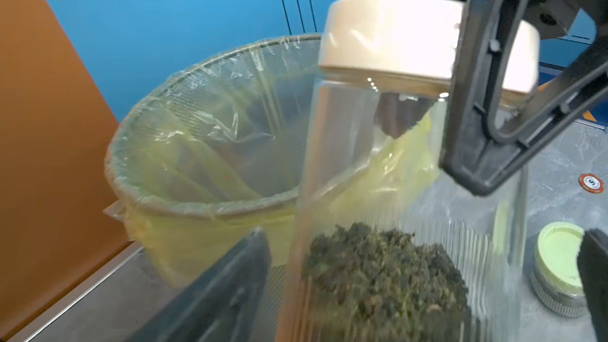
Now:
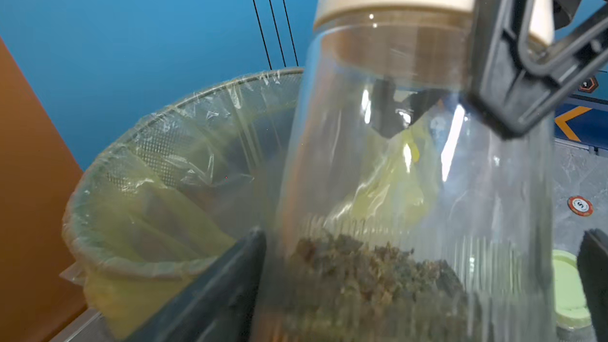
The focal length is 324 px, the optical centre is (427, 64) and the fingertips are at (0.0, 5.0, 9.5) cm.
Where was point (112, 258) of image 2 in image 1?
[148, 197]
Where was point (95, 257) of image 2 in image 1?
[134, 195]
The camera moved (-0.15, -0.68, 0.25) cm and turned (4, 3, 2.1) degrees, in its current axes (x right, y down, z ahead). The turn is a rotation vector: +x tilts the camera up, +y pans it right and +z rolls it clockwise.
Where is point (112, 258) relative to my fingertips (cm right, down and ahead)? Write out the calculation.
Match in image 1: (148, 197)
Lens distortion: small, but non-square pixels can throw off triangulation
Depth ≈ 20.3 cm
Right of the camera ≈ -19.8 cm
Down from the camera ≈ 11.5 cm
Offset = (right, down, depth) - fingertips = (-19.8, 11.5, 20.3) - (0.0, 5.0, 9.5) = (-19.8, 6.5, 10.8) cm
Would the fingertips close on that exact spot? no
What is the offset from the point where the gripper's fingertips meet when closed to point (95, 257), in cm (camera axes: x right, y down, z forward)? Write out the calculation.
Match in image 1: (134, 195)
Lens distortion: small, but non-square pixels can throw off triangulation
Depth ≈ 20.5 cm
Right of the camera ≈ -21.0 cm
Down from the camera ≈ 11.5 cm
Offset = (right, down, depth) - fingertips = (-21.0, 11.5, 20.5) - (0.0, 5.0, 9.5) = (-21.0, 6.5, 11.0) cm
Would the fingertips close on that exact spot? no
